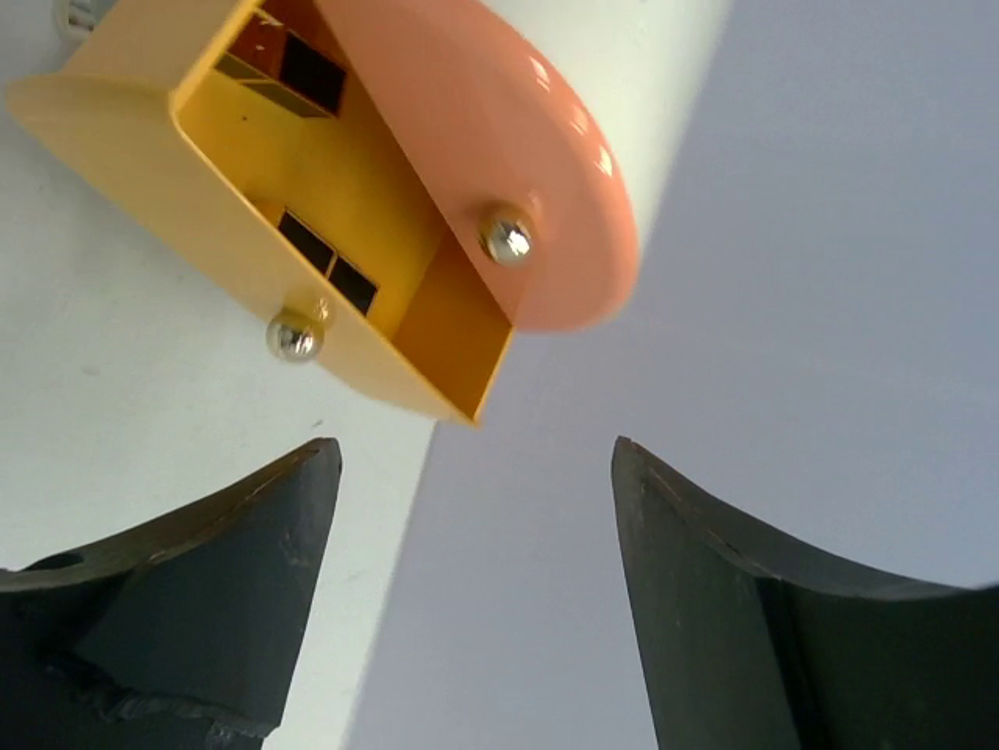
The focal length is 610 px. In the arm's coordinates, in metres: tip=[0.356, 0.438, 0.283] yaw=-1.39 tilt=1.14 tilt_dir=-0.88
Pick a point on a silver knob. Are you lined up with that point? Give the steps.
Silver knob: at (292, 335)
Going straight down, the gripper lands: left of the picture
Gap right in the picture ≈ 0.062 m
Gap up in the picture ≈ -0.011 m
Picture right, in the arm's axes = (cos(yaw), sin(yaw)) = (cos(-1.39), sin(-1.39)) = (0.180, -0.984)
Picture up, in the arm's axes = (-sin(yaw), cos(yaw)) = (0.984, 0.180)
Move = gap right × picture right + gap up × picture up = 0.062 × (0.180, -0.984) + (-0.011) × (0.984, 0.180) = (0.000, -0.063) m
New position = tip + move = (0.356, 0.438) + (0.000, -0.063) = (0.356, 0.375) m
Length of the move = √(0.000² + (-0.063)²) = 0.063 m
Lined up (within 0.02 m)? 0.063 ≥ 0.02, so no
